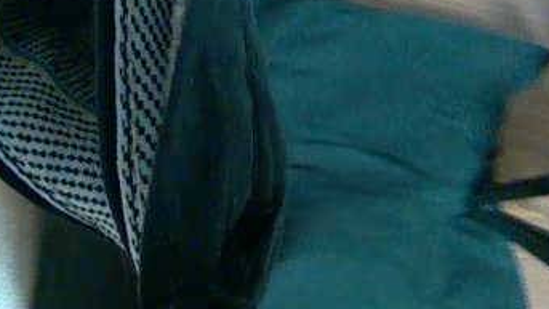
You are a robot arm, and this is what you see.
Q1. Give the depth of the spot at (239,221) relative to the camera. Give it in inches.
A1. I'd say 4.0 inches.

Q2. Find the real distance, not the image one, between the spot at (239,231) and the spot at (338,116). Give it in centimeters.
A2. Approximately 25.9 centimeters.

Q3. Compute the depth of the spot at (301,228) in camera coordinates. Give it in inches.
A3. I'd say 13.2 inches.

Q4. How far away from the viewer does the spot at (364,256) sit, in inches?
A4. That's 13.9 inches.

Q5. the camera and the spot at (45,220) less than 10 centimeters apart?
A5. No.

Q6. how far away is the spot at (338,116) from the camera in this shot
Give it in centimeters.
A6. I'd estimate 35.4 centimeters.

